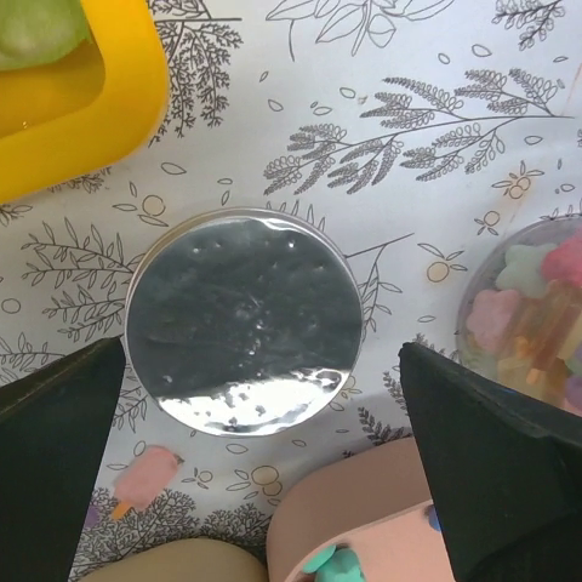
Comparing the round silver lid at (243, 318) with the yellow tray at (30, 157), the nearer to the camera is the yellow tray.
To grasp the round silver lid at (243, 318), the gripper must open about 8.0 centimetres.
